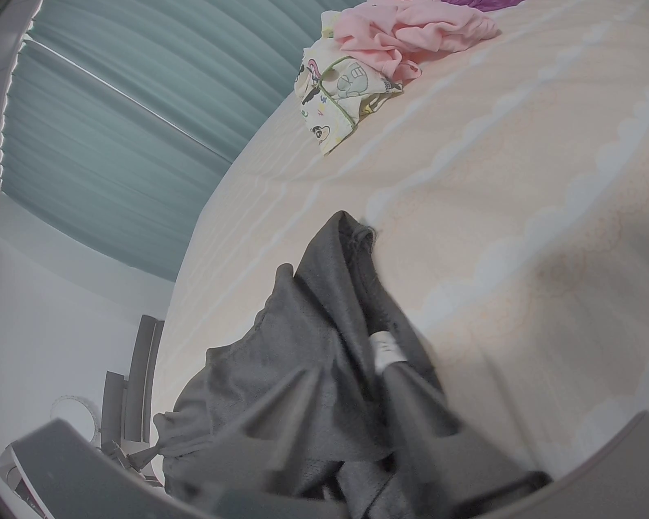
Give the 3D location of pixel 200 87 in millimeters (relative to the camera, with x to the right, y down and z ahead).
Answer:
(-828, -1089, 1018)

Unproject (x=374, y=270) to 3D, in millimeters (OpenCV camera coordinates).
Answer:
(31, 7, 130)

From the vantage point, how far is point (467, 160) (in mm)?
99

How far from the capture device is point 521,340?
0.056m

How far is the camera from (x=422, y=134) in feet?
0.435

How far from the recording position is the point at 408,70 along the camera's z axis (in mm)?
167

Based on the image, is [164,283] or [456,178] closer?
[456,178]

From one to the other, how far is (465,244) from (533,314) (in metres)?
0.043

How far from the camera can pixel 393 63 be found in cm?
15.8

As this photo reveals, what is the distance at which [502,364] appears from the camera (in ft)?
0.189

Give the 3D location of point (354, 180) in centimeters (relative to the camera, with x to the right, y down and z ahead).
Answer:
(2.4, -6.7, 17.0)

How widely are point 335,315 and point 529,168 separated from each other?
0.446 feet

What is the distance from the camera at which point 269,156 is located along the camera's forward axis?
0.445m

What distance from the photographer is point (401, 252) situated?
0.364 ft

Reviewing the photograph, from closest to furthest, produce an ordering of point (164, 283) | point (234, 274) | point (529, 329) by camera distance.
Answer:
point (529, 329) → point (234, 274) → point (164, 283)

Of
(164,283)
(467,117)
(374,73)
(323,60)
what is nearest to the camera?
(467,117)

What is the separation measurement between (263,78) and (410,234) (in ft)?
5.114

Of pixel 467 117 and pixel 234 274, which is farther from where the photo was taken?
pixel 234 274

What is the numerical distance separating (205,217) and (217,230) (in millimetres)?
516

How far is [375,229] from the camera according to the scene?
0.134 metres

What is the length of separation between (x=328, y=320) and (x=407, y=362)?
55 millimetres

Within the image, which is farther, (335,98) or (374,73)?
(335,98)

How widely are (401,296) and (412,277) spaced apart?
0.042 feet
